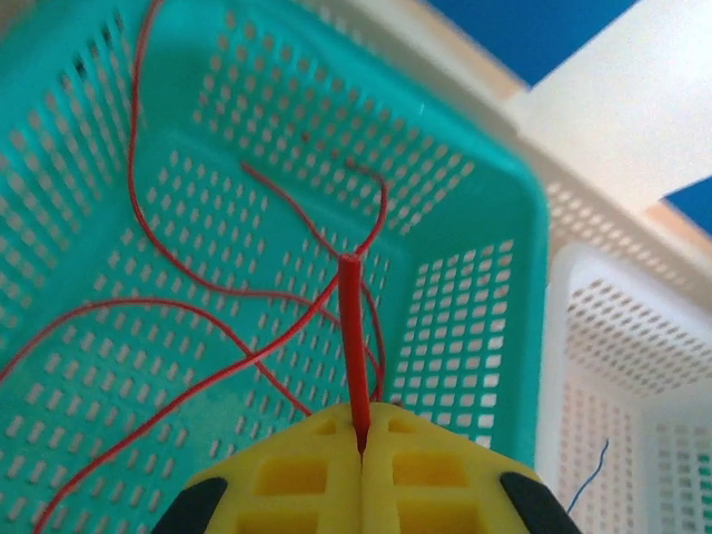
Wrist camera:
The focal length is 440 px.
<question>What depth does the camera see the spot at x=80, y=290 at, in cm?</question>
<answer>approximately 22.5cm</answer>
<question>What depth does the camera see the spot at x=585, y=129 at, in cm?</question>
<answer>approximately 27.1cm</answer>
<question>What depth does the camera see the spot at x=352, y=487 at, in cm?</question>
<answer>approximately 6.3cm</answer>
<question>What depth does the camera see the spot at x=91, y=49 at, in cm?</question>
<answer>approximately 17.9cm</answer>
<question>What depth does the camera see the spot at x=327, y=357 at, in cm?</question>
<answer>approximately 27.8cm</answer>
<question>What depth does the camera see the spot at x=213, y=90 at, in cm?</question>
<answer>approximately 25.5cm</answer>
